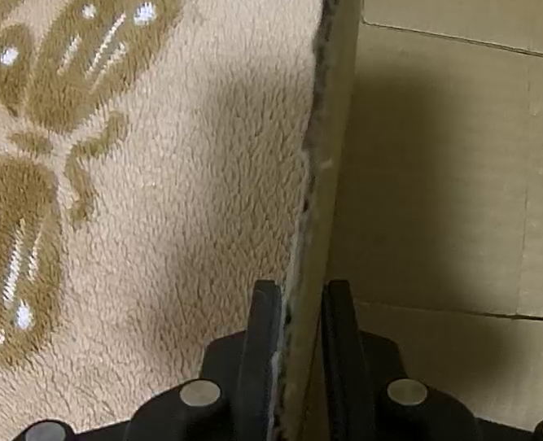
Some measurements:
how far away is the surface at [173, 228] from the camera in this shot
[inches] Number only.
7.3

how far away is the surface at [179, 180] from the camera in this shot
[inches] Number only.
7.4

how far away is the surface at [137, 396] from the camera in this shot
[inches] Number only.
6.9

